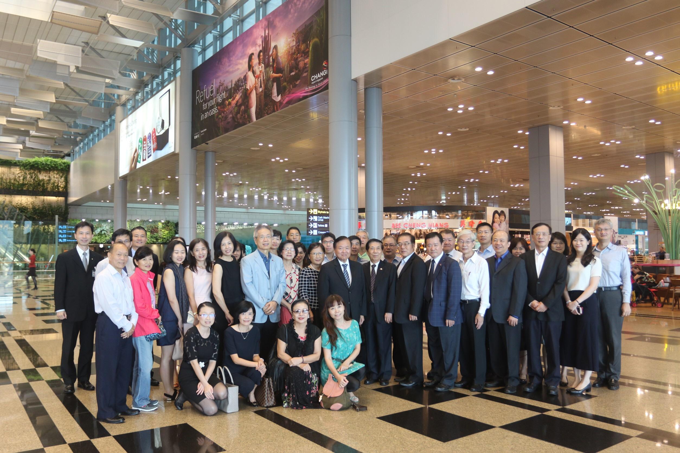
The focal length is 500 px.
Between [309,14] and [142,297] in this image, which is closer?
[142,297]

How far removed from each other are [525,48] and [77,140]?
107ft

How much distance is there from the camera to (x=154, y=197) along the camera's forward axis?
3142 centimetres

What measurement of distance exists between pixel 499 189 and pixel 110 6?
22222mm

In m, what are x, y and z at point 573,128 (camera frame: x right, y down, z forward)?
(6.40, -2.70, 13.62)

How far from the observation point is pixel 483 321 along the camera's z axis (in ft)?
15.7

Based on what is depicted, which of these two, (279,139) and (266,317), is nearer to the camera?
(266,317)

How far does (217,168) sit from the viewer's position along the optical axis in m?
21.0

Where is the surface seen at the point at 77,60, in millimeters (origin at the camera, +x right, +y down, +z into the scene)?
(-8087, -5101, 15273)

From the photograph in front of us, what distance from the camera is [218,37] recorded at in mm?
15328

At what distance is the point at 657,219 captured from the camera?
12.1 metres

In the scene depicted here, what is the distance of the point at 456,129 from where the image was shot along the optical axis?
47.2 ft

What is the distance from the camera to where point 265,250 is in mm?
4770

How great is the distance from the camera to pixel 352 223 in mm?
9477

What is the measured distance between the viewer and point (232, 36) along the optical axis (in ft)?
48.0

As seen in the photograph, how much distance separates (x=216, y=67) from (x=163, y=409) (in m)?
11.9

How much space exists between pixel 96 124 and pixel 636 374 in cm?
2858

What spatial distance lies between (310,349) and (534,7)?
5.43 meters

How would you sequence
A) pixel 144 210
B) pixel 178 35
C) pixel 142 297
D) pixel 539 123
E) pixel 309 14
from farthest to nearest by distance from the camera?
pixel 144 210 > pixel 178 35 > pixel 539 123 > pixel 309 14 > pixel 142 297

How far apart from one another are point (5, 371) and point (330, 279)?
393cm

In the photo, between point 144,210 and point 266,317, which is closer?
point 266,317

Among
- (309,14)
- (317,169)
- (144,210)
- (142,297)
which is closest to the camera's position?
(142,297)

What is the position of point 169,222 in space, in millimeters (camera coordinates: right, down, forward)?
(-10163, -234, 29562)
